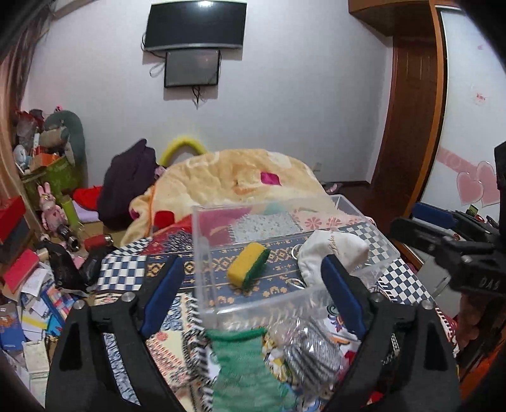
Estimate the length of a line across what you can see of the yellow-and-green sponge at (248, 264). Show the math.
Actual size: about 6.6 cm
Endpoints: (233, 286), (263, 245)
Size in pixels = sqrt((263 - 233)^2 + (286 - 245)^2) = 51 px
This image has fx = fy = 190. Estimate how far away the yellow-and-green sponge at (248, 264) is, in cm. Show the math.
Depth = focal length * actual size / size in pixels = 190 * 6.6 / 51 = 24.6 cm
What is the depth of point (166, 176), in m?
0.761
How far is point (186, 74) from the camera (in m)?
1.088
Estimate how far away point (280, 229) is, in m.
0.330
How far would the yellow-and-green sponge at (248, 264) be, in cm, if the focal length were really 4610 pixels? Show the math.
Depth = focal length * actual size / size in pixels = 4610 * 6.6 / 51 = 596.6 cm
